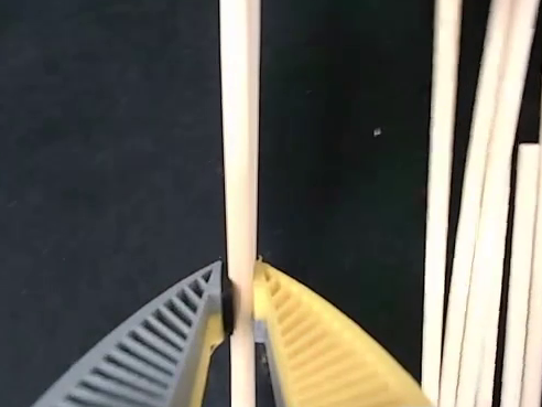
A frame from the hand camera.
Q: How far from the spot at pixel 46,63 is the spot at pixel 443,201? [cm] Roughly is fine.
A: 12 centimetres
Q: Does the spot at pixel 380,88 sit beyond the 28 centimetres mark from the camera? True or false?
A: False
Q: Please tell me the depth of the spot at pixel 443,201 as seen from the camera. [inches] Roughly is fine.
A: 6 inches
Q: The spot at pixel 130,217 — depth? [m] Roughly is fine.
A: 0.15 metres
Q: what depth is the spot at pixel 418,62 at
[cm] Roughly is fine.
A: 14 centimetres
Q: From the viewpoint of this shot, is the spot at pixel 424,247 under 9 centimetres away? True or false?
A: False
